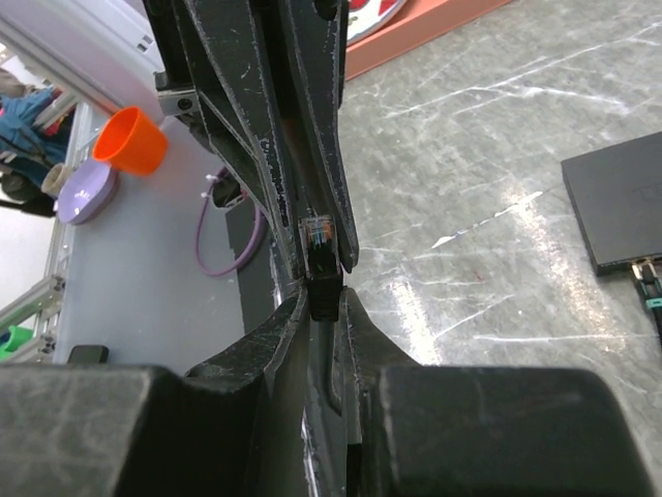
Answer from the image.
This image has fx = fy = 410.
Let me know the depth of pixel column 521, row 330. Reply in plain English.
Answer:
Looks like 32.9 cm.
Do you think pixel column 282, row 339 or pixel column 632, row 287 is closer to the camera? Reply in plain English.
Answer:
The closer one is pixel column 282, row 339.
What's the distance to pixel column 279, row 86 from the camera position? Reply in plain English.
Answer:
Around 12.4 cm.
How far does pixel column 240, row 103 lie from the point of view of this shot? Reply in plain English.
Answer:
The camera is 11.7 cm from pixel column 240, row 103.
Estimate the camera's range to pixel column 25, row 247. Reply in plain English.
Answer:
It's roughly 166.8 cm from the lens.
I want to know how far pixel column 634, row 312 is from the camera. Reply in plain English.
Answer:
The camera is 29.7 cm from pixel column 634, row 312.
